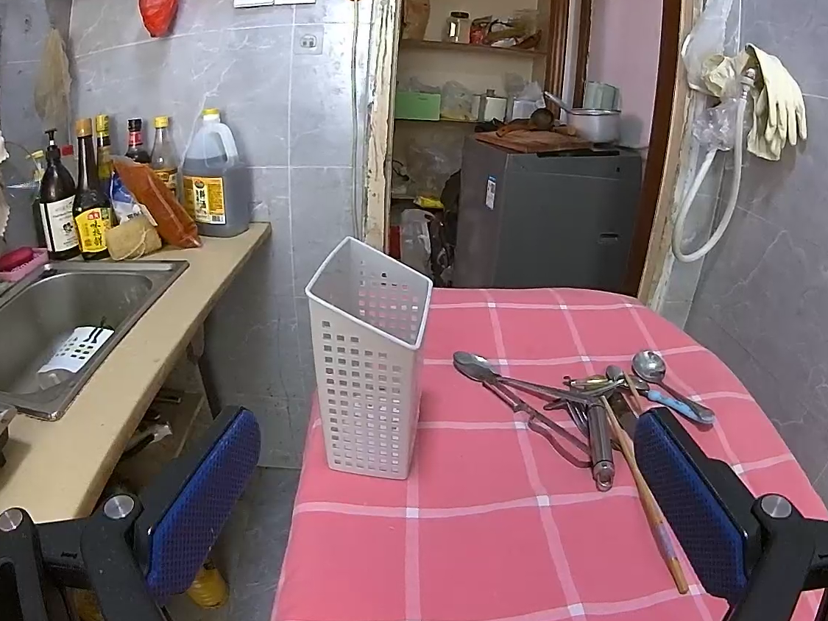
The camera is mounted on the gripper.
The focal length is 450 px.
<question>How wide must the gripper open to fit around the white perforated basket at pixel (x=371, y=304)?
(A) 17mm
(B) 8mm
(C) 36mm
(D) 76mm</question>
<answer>D</answer>
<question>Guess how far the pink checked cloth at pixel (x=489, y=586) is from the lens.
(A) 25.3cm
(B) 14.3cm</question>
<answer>A</answer>
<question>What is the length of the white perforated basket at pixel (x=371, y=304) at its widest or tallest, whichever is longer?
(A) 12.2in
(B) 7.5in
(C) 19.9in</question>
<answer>B</answer>
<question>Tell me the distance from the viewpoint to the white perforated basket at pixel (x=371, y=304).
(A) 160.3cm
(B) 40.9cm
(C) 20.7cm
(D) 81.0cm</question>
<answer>B</answer>
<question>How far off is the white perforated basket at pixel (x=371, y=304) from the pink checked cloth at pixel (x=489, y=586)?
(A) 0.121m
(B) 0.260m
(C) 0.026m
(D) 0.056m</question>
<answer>B</answer>
